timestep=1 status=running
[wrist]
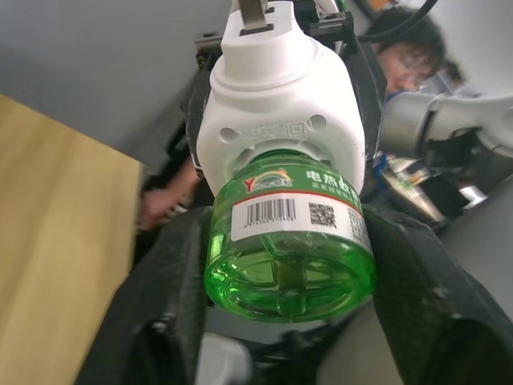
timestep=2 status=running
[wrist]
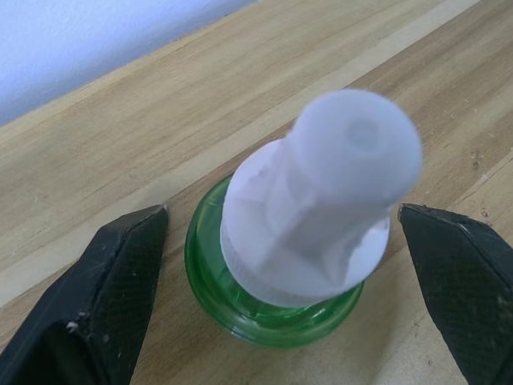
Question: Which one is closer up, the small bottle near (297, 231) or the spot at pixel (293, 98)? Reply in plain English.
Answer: The small bottle near (297, 231) is nearer the lens.

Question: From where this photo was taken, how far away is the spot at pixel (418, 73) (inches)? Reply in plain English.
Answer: Somewhere near 6.3 inches.

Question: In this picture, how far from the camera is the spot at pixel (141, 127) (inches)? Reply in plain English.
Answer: I'd say 5.2 inches.

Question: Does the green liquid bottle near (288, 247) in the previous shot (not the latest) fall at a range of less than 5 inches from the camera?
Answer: Yes

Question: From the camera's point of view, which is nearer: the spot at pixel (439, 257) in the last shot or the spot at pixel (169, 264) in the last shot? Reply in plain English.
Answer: The spot at pixel (439, 257) in the last shot, by the look of it.

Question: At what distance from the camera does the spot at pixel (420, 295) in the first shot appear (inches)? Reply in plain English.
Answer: The depth is 2.5 inches.

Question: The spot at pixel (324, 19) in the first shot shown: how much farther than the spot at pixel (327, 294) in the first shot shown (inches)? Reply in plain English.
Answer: The spot at pixel (324, 19) in the first shot shown is farther by 2.3 inches.

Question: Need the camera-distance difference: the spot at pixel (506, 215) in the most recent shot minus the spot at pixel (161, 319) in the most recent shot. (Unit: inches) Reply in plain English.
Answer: 1.3 inches more distance.

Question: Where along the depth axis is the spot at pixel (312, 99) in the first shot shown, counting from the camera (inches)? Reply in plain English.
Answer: Looks like 3.5 inches.

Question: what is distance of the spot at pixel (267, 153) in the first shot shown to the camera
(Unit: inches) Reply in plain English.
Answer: Maybe 3.9 inches.

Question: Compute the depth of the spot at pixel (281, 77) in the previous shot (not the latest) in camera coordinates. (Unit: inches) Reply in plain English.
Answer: Its depth is about 3.5 inches.

